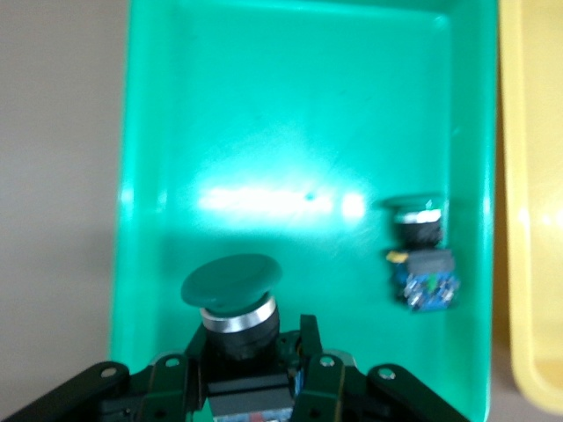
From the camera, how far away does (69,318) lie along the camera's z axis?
23.4 centimetres

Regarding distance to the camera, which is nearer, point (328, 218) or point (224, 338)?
point (224, 338)

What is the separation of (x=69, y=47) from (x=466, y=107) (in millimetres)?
291

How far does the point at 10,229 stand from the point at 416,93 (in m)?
0.31

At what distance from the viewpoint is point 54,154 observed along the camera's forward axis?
0.24m

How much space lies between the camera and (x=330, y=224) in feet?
0.82

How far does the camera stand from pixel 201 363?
0.12m

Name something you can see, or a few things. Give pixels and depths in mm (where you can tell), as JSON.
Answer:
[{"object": "yellow tray", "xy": [532, 176]}, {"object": "green tray", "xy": [281, 105], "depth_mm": 251}]

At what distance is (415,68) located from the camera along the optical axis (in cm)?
25.9

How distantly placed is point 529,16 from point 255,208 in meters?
0.26

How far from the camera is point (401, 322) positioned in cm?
25.2

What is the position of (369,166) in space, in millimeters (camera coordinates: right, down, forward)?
(64, -34, 254)

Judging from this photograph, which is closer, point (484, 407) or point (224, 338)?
point (224, 338)

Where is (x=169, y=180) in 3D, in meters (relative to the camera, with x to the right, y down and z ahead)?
(-0.082, -0.023, 0.243)

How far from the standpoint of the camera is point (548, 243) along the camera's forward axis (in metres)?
0.26

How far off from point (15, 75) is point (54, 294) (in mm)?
157

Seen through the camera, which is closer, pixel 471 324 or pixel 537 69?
pixel 471 324

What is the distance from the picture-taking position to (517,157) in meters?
0.23
